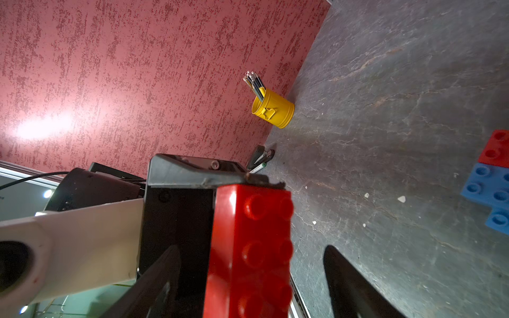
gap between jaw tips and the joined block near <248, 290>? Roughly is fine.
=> 0.03 m.
